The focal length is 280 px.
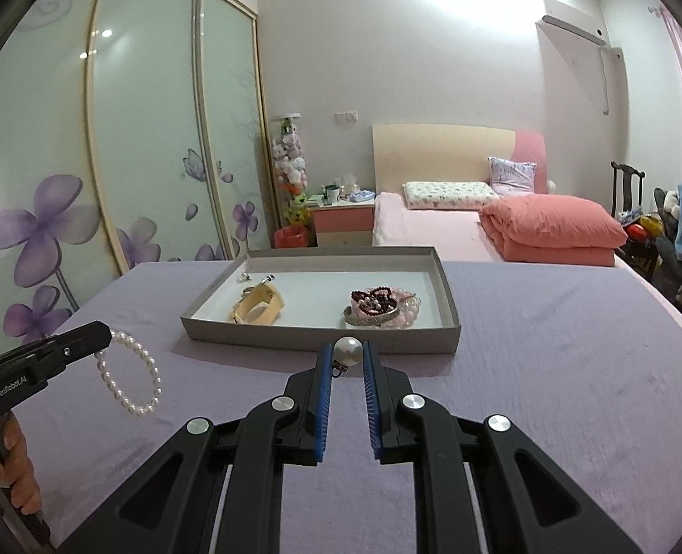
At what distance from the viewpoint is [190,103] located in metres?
1.177

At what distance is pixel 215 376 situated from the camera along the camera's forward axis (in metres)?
0.266

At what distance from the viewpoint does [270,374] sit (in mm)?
268

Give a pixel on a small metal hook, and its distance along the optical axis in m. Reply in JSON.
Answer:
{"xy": [347, 352], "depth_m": 0.122}

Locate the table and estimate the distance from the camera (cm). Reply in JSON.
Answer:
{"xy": [552, 370], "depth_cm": 21.6}

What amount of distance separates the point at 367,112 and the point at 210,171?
128.0 centimetres

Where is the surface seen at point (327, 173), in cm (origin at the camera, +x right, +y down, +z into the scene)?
(-11.7, -85.8, 220.7)

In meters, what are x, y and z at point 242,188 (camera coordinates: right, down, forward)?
(-0.698, -0.624, 1.817)

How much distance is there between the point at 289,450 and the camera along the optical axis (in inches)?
2.51

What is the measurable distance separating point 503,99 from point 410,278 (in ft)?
7.420

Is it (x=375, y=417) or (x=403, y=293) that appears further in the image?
(x=403, y=293)

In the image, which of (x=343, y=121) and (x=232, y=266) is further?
(x=343, y=121)

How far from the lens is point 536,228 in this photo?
0.935 metres

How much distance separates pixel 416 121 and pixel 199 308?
214.8 centimetres

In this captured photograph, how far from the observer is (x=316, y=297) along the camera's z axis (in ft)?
1.275

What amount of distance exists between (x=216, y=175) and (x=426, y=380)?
1637 millimetres

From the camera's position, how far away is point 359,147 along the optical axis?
6.796ft

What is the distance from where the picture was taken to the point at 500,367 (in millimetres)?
238

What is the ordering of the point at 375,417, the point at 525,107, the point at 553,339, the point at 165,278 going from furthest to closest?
the point at 525,107 → the point at 165,278 → the point at 553,339 → the point at 375,417
